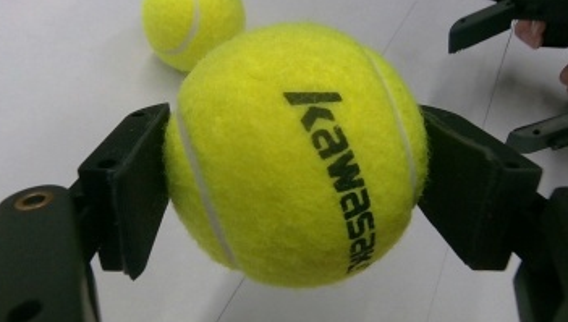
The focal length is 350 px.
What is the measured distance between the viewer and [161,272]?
6.75 inches

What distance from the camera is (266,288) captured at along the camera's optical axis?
0.583 feet

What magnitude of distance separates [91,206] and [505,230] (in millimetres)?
88

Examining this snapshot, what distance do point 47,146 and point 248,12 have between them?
0.613ft

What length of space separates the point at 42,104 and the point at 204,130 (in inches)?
7.98

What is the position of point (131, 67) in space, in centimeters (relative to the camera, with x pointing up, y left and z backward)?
(6.5, 10.6, -23.8)

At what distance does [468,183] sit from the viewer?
0.268ft

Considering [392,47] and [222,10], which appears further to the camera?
[392,47]

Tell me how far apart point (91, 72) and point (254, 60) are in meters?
0.212

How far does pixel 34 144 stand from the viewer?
19.5 centimetres

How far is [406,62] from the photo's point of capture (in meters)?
0.299

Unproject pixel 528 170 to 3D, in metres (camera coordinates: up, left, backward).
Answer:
(-0.002, -0.049, -0.072)

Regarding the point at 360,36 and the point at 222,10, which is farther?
the point at 360,36

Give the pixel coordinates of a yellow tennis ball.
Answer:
(292, 149)

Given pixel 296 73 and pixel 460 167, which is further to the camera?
pixel 460 167

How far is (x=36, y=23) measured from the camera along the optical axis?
246 millimetres

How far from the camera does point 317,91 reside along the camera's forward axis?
0.198 feet

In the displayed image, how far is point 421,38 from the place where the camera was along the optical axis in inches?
12.64
